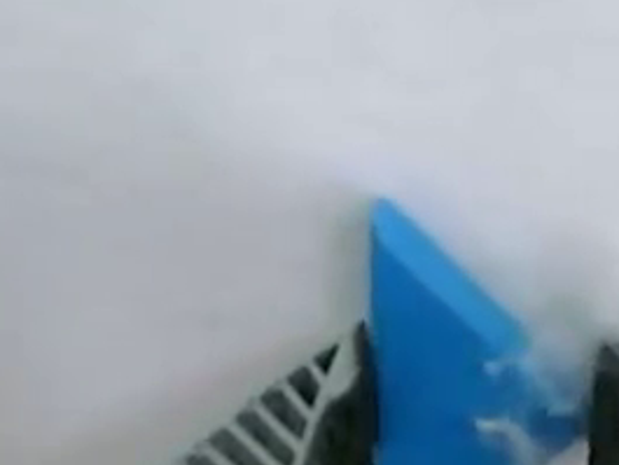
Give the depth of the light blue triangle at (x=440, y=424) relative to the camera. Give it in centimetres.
about 11.6 cm
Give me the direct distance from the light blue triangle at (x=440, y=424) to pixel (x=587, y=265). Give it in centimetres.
about 2.4 cm
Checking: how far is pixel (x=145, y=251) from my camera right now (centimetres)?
about 11.7 cm
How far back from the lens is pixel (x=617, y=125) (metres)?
about 0.100 m
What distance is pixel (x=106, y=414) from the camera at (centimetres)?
about 12.6 cm
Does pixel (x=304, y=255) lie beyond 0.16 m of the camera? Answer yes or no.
no
